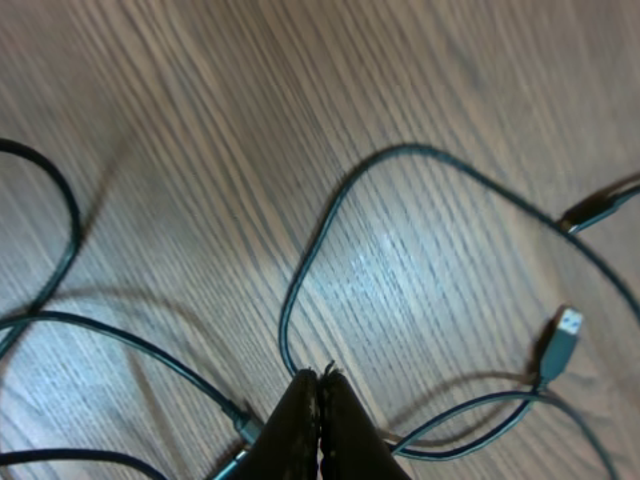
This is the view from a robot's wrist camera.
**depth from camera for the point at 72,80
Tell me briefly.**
Seen from the camera, the point at 72,80 lies at a depth of 20.6 cm.

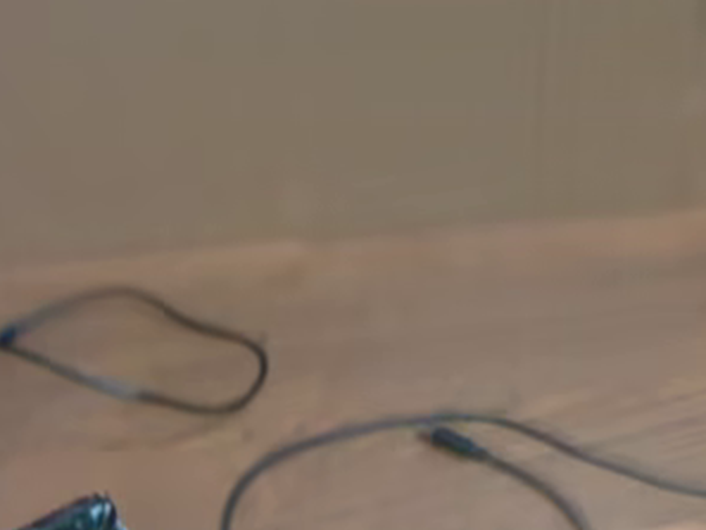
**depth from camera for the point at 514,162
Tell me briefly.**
Seen from the camera, the point at 514,162 lies at a depth of 70.5 cm.

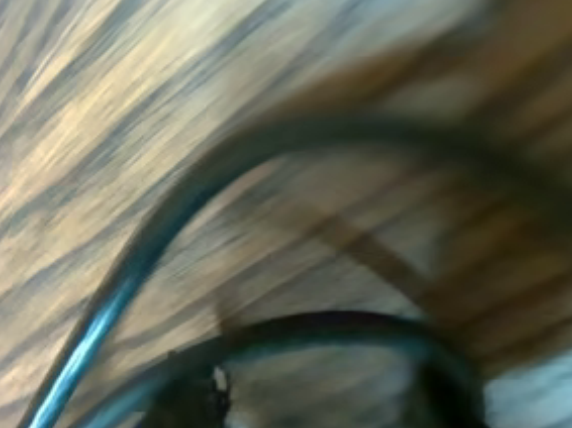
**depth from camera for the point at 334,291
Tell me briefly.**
Seen from the camera, the point at 334,291 lies at a depth of 9.3 cm.

